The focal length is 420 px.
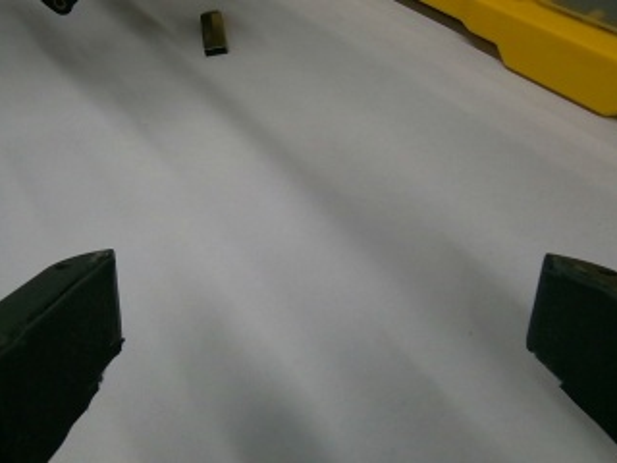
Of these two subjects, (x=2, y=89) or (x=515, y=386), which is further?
(x=2, y=89)

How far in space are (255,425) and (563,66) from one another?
0.191 m

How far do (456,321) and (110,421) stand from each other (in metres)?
0.113

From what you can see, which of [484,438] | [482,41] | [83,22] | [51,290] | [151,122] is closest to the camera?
[51,290]

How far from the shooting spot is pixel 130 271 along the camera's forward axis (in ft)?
0.498

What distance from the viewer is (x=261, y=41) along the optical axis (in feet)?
0.743

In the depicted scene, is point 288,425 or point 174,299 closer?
point 288,425

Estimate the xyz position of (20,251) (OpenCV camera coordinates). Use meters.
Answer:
(-0.113, 0.008, 0.157)

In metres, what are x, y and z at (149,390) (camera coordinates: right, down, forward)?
(-0.050, 0.050, 0.129)

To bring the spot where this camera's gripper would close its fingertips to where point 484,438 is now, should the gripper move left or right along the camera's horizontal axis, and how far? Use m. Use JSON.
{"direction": "right", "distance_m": 0.048}

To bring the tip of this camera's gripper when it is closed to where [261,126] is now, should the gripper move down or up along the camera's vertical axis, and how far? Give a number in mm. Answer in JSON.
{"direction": "up", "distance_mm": 55}

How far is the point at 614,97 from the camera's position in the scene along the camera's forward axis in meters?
0.180

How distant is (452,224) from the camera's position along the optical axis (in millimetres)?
161

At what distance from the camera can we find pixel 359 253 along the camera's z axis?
0.155m

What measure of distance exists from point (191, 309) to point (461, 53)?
0.593ft

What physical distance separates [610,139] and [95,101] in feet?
0.772

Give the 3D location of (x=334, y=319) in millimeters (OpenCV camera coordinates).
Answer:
(8, 29, 141)

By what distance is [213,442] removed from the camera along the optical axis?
4.76 inches

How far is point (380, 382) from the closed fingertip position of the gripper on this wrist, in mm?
48

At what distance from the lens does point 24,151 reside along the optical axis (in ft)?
0.612

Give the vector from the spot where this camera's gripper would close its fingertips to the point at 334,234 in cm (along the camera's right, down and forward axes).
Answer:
(0.8, -0.5, 4.7)

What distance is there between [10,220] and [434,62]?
0.208 metres

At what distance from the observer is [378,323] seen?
5.53 inches

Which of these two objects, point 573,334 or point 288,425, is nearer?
point 573,334

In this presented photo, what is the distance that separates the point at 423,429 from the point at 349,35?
7.58 inches

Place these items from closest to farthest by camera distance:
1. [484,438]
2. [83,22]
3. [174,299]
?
[484,438] < [174,299] < [83,22]

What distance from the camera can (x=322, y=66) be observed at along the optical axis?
21.3 cm
